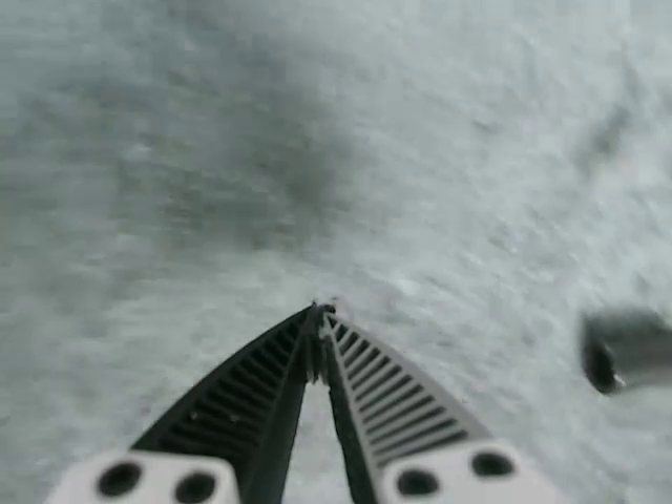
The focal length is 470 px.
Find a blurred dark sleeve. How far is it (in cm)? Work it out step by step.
Location: (626, 351)
Endpoints: (625, 310), (625, 390)
Span in pixels = 390 − 310 = 80 px
Actual span ≈ 2.7 cm
Depth = focal length × actual span ÷ span in pixels = 470 × 2.7 ÷ 80 = 15.9 cm
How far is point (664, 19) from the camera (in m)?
0.176
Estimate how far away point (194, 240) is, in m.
0.147
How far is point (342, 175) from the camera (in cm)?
15.5
